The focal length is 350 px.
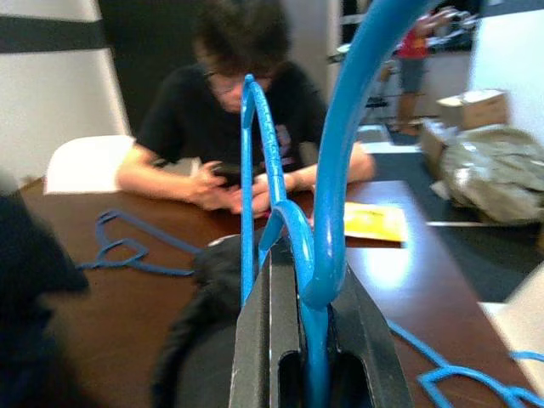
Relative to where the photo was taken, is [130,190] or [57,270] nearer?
[57,270]

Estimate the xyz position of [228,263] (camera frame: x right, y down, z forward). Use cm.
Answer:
(-4.4, 6.7, 35.7)

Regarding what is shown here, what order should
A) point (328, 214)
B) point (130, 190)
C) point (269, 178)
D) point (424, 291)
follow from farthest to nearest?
point (130, 190)
point (424, 291)
point (269, 178)
point (328, 214)

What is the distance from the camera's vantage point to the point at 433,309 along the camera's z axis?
1.279ft

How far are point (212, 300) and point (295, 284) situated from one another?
0.253m

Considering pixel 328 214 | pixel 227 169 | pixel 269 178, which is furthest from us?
pixel 227 169

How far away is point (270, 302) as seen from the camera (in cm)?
7.3

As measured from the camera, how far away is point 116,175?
31.83 inches

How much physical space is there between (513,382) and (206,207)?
50.4 cm

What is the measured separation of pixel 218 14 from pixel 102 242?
1.487 feet

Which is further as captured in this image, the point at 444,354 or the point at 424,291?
the point at 424,291

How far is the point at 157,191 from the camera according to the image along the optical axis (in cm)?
74.7

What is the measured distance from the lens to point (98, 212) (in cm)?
72.4

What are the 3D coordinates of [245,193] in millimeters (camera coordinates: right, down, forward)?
(-14, -3, 194)

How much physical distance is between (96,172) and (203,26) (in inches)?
19.45

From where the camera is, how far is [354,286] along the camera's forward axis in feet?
0.262

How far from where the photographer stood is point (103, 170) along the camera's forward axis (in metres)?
0.912

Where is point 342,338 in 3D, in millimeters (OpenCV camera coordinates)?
(14, 27, 66)

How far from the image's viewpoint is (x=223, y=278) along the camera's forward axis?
1.085 feet

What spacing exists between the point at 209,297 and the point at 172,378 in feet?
0.229

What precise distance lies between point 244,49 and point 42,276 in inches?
20.01

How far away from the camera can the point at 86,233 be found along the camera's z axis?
636mm

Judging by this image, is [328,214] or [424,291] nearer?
[328,214]
